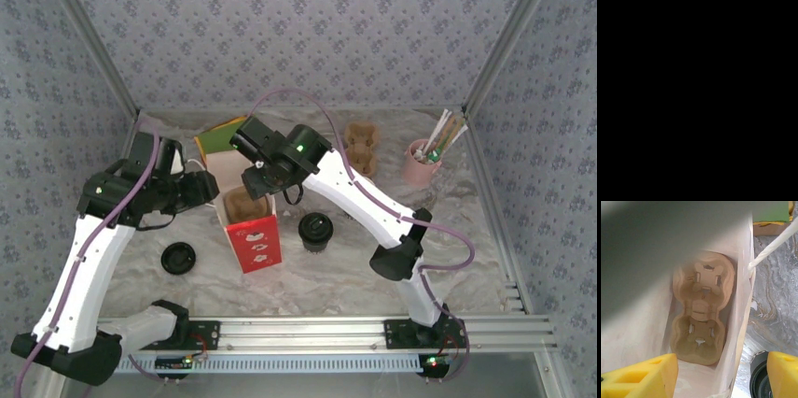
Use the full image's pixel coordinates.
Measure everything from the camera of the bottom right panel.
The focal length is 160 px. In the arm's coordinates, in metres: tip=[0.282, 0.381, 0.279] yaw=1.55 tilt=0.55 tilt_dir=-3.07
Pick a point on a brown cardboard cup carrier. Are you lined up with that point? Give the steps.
Brown cardboard cup carrier: at (700, 307)
Going straight down, the gripper lands at: (728, 329)
Error right in the picture ≈ -0.050 m
Error up in the picture ≈ 0.041 m
Picture right, in the arm's axes = (cos(yaw), sin(yaw)) = (cos(1.55), sin(1.55)) = (0.021, 1.000)
Picture up, in the arm's axes = (-sin(yaw), cos(yaw)) = (-1.000, 0.021)
Move = error right * picture right + error up * picture up = -0.050 * (0.021, 1.000) + 0.041 * (-1.000, 0.021) = (-0.042, -0.049) m
Goal = tip + move = (0.282, 0.381) + (-0.042, -0.049) = (0.240, 0.332) m
Distance to move = sqrt((-0.042)^2 + (-0.049)^2) = 0.065 m
Lined up (within 0.02 m)? 0.065 >= 0.02, so no
